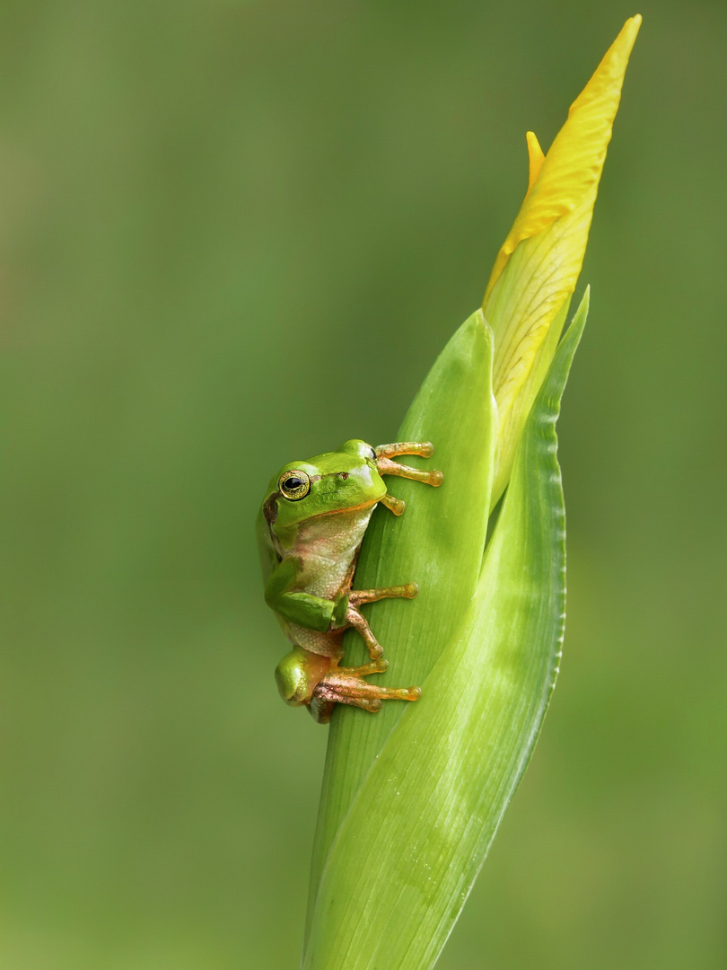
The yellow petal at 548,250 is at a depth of 18 centimetres.
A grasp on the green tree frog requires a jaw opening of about 2 centimetres.
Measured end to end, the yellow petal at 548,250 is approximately 7 centimetres.
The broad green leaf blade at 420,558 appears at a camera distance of 17 centimetres.
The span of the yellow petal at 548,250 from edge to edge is 1 centimetre.
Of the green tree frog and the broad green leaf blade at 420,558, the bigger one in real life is the broad green leaf blade.
